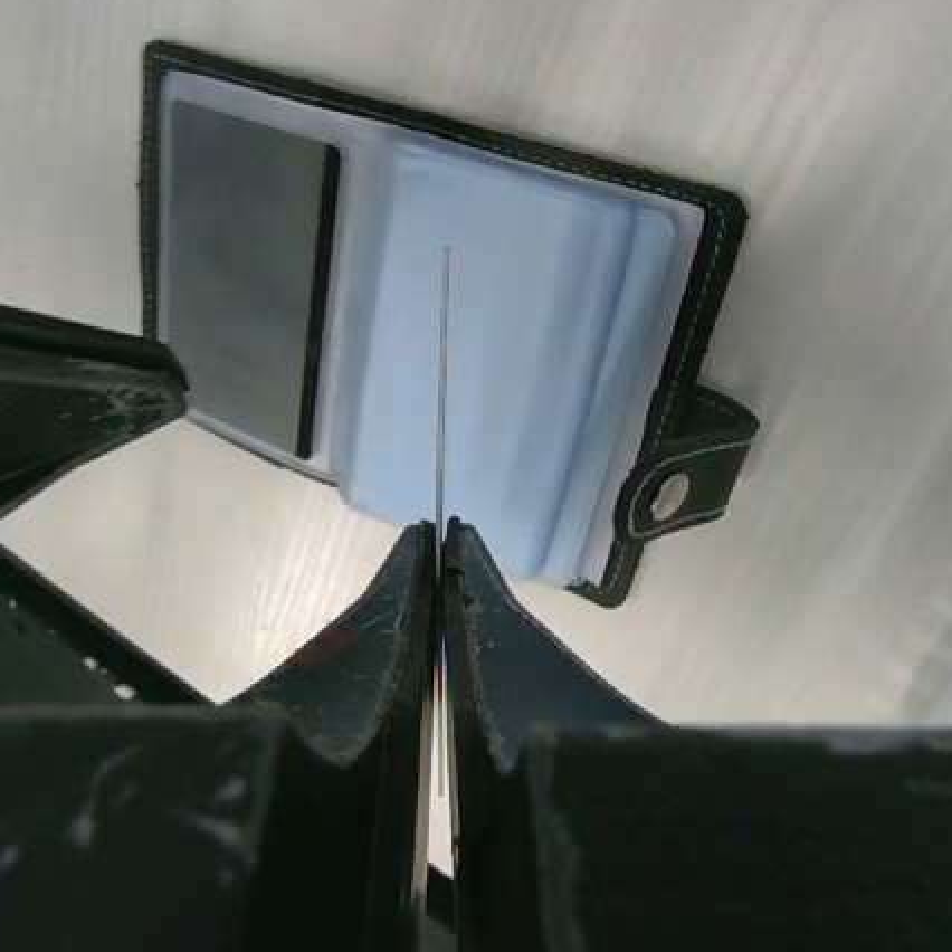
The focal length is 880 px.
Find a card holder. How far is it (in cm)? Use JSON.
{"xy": [309, 204], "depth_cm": 21.2}
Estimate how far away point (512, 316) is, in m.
0.195
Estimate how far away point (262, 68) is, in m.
0.211
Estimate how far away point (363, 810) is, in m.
0.046
